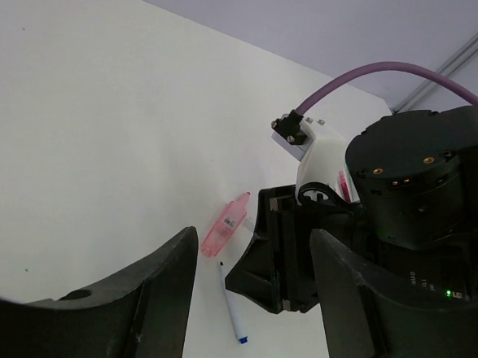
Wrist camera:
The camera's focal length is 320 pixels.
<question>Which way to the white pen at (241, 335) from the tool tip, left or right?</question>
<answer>Left, that's it.</answer>
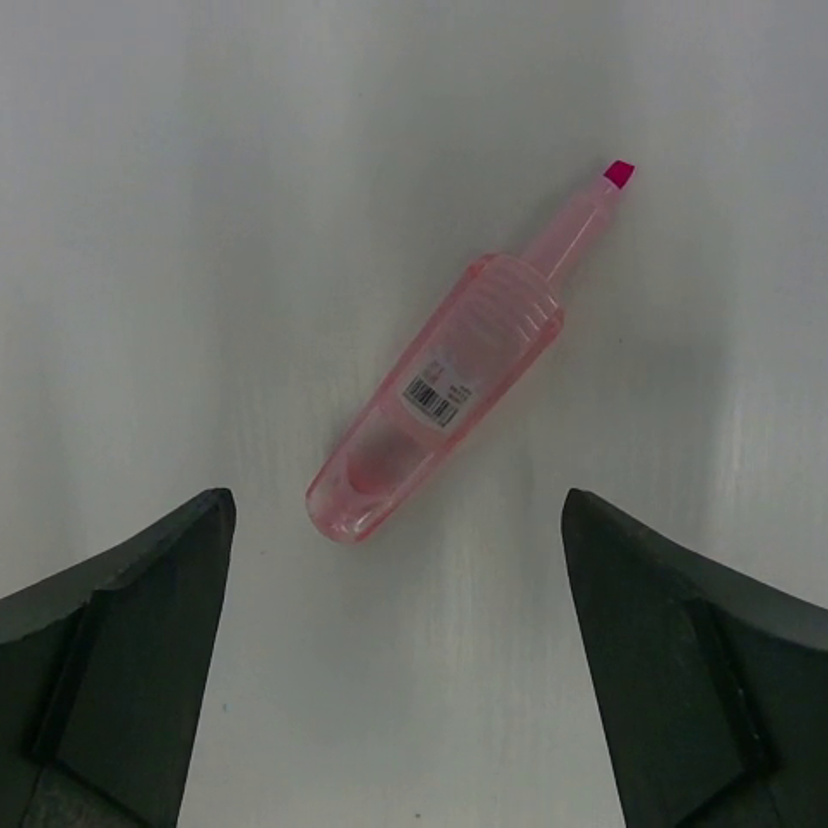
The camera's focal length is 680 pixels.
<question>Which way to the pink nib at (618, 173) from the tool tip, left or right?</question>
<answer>Right, that's it.</answer>
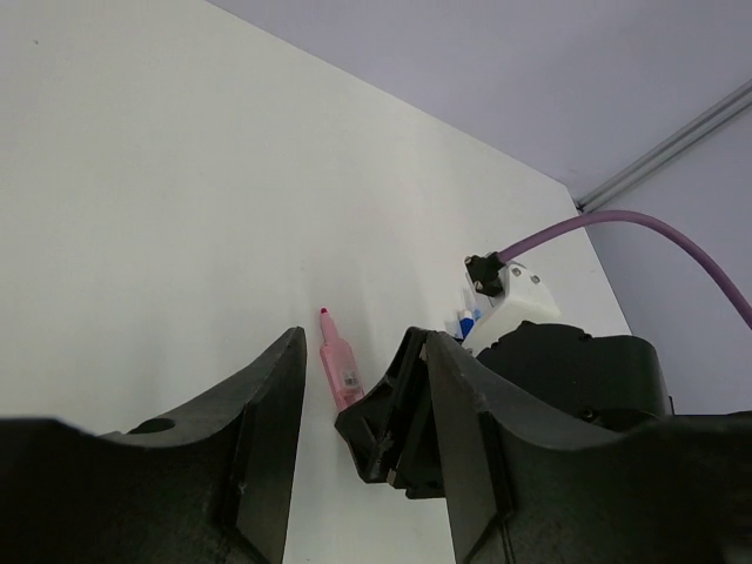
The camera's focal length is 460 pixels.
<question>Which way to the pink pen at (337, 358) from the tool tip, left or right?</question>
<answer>Left, that's it.</answer>
